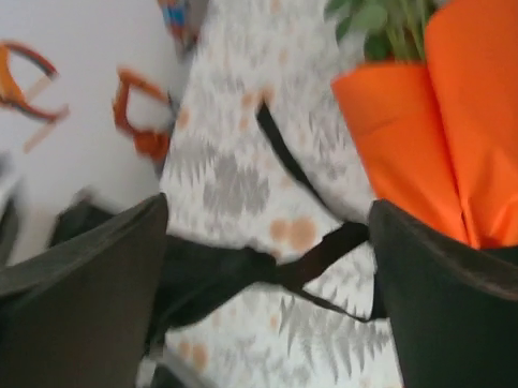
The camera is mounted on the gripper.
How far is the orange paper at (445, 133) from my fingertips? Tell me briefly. The orange paper at (445, 133) is 261 mm away.
